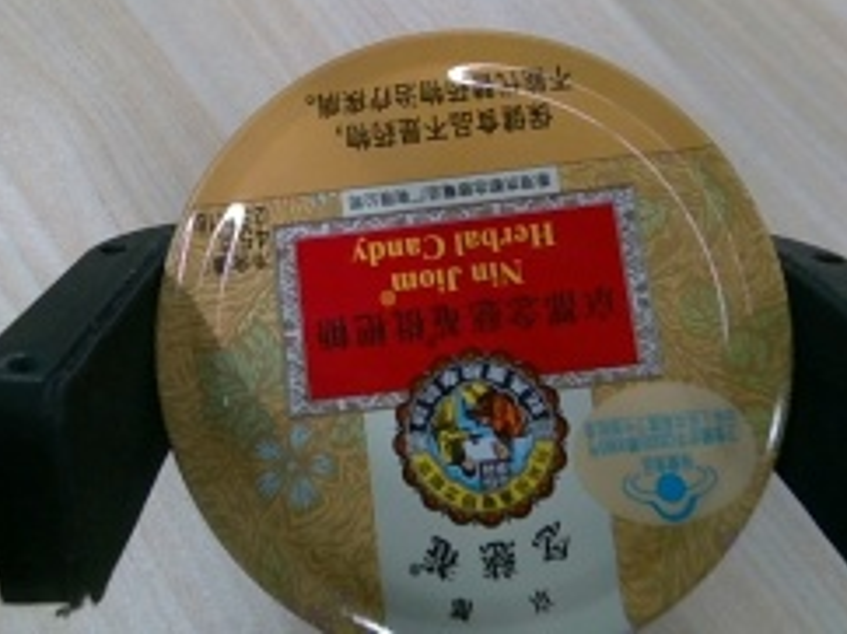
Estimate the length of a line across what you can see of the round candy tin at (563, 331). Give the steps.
Real size ~ 6.5 cm
Endpoints: (159, 331), (789, 331)
Apparent size = 789 - 159 = 630 px
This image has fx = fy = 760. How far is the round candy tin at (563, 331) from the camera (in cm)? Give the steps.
Distance = focal length * real size / apparent size = 760 * 6.5 / 630 = 7.8 cm
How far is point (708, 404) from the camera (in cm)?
7.6
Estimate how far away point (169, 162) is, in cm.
15.3
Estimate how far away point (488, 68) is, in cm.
8.1
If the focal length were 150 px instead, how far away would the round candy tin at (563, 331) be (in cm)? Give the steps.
Distance = focal length * real size / apparent size = 150 * 6.5 / 630 = 1.5 cm
